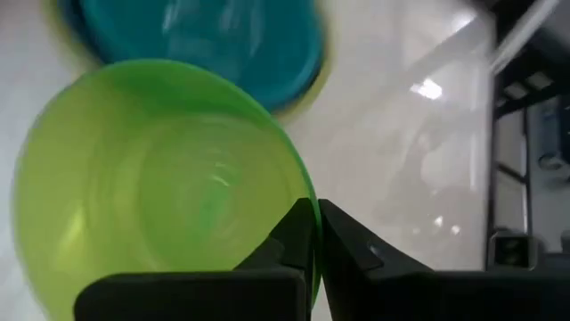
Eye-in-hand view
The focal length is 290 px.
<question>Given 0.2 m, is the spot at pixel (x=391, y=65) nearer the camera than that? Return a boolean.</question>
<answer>false</answer>
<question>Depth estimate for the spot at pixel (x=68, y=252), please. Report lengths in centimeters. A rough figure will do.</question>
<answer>~12 cm</answer>
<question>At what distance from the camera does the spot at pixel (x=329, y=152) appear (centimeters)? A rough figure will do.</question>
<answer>~27 cm</answer>
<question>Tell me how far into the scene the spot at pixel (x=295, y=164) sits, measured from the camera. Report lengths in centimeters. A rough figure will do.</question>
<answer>~13 cm</answer>
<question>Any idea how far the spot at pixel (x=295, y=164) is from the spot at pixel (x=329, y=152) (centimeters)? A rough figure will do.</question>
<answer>~14 cm</answer>
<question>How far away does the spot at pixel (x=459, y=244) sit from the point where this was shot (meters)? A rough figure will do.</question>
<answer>~0.31 m</answer>
